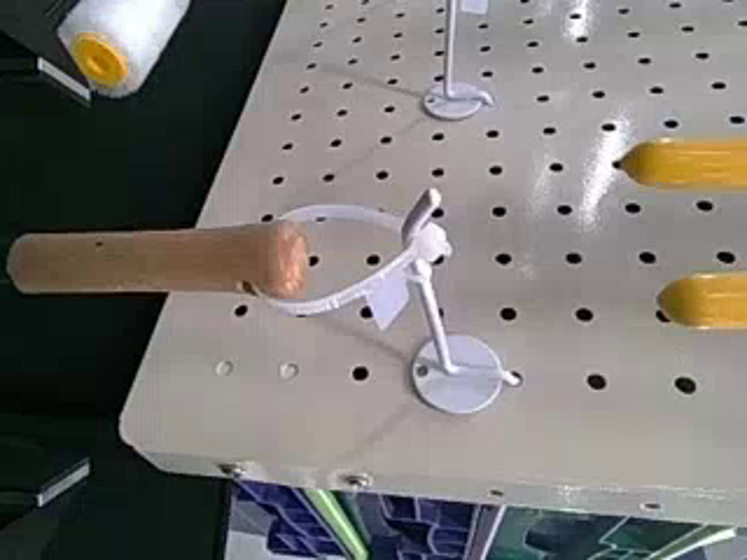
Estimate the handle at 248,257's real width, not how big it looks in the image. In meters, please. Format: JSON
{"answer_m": 0.016}
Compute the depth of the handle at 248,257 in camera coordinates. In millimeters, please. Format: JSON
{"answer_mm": 125}
